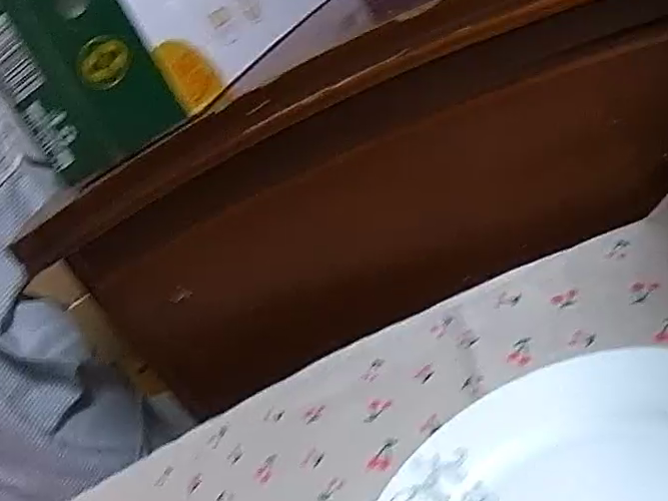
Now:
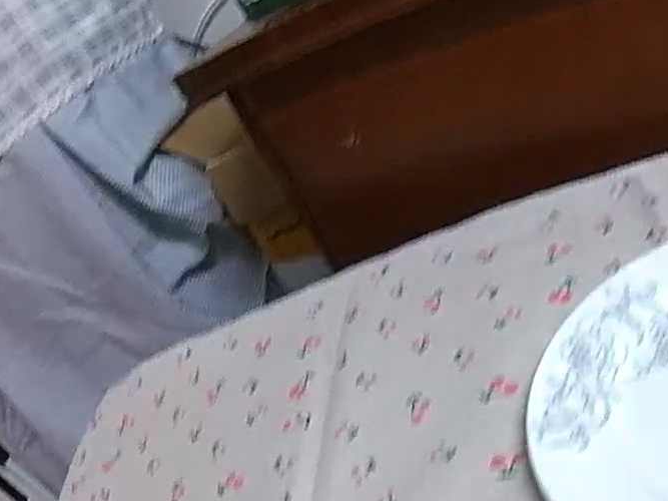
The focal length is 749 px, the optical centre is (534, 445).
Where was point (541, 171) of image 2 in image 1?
[370, 307]
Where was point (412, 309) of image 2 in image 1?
[246, 478]
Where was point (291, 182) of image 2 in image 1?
[135, 338]
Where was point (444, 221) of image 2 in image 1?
[285, 363]
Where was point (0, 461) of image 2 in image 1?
out of view
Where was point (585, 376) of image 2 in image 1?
out of view
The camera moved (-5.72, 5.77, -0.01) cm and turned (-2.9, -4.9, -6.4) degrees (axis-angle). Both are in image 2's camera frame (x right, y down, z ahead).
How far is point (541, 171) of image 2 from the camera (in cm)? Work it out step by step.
Same point in image 1: (370, 307)
Lens distortion: too large to triangulate
Depth by eye ≈ 46.7 cm
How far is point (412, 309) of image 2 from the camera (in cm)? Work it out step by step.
Same point in image 1: (246, 478)
Lens distortion: too large to triangulate
Depth by eye ≈ 40.8 cm
